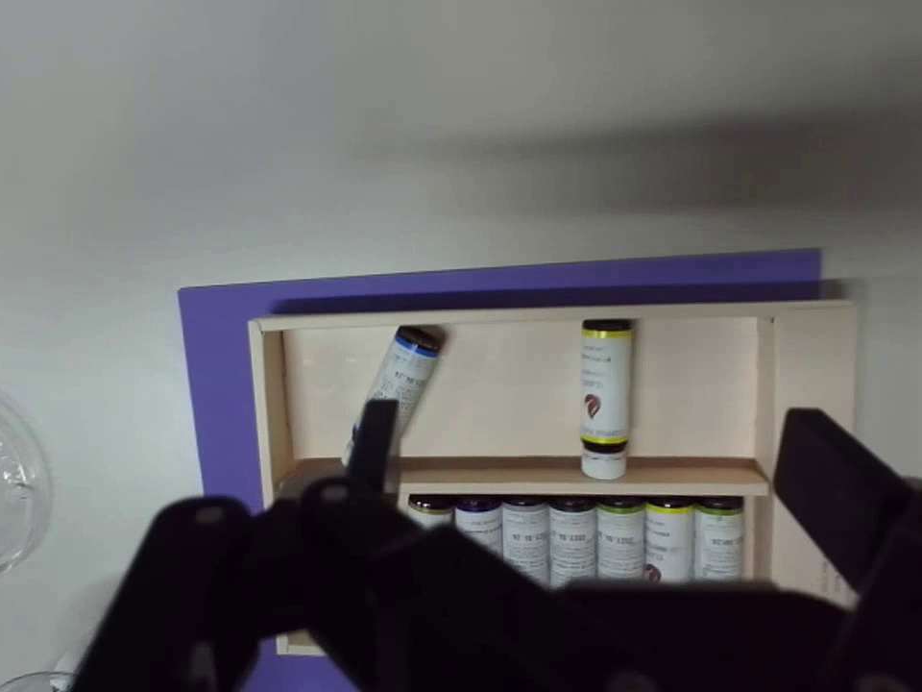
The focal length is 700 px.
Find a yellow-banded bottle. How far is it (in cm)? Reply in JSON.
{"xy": [607, 383], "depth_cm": 33.7}
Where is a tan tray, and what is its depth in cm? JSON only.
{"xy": [811, 383], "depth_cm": 32.6}
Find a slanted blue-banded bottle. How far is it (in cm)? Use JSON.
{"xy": [405, 373], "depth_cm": 34.4}
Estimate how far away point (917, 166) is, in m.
0.335
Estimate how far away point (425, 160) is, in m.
0.354
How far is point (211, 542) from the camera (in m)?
0.101
